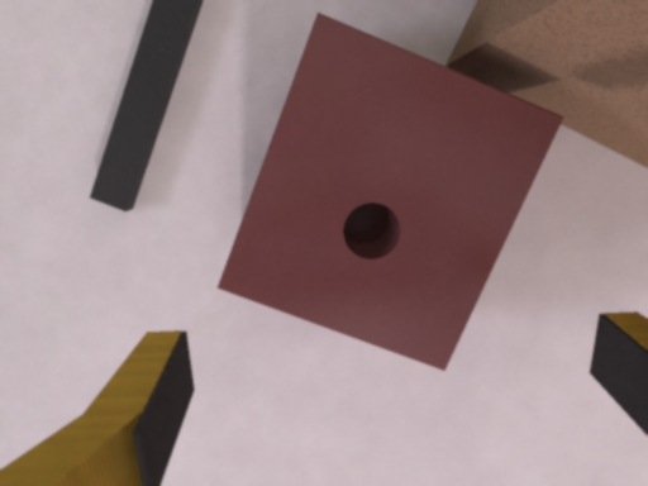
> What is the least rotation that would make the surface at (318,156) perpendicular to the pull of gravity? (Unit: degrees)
0
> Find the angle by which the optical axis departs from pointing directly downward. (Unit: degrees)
11
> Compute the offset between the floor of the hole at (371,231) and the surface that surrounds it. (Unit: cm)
2
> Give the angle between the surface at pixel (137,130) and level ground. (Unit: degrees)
0
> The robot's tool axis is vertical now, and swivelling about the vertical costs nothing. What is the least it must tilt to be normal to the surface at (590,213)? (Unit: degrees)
0
